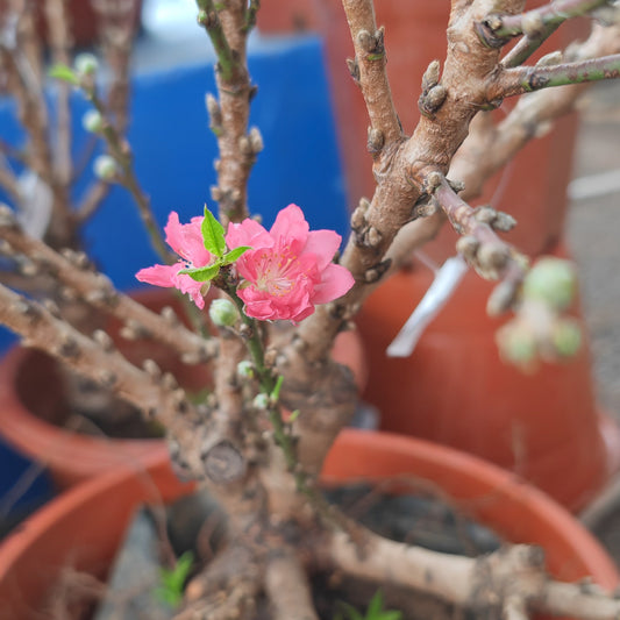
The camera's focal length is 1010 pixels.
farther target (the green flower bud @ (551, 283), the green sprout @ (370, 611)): The green sprout.
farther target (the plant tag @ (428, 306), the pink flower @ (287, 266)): The plant tag.
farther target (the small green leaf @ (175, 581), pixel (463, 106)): The small green leaf @ (175, 581).
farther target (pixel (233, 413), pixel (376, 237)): Pixel (233, 413).
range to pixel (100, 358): 42.3 centimetres.
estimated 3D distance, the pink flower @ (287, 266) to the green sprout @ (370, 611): 22.7 centimetres.
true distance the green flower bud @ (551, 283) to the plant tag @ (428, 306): 17.5 centimetres.
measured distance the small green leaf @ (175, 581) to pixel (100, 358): 13.8 centimetres.
